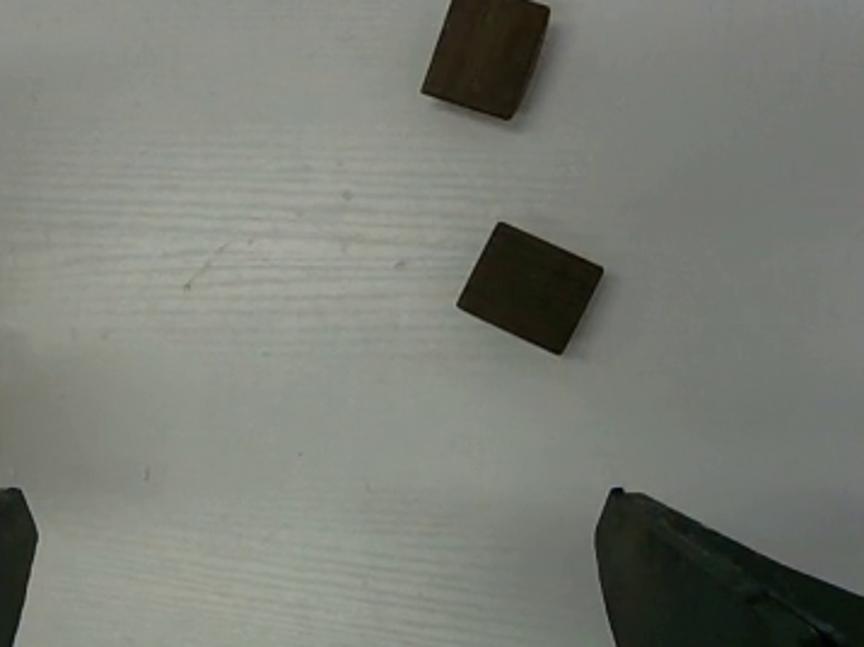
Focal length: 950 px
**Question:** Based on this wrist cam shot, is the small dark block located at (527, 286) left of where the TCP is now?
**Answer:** no

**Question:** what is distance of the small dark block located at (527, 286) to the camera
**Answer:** About 28.8 cm from the camera.

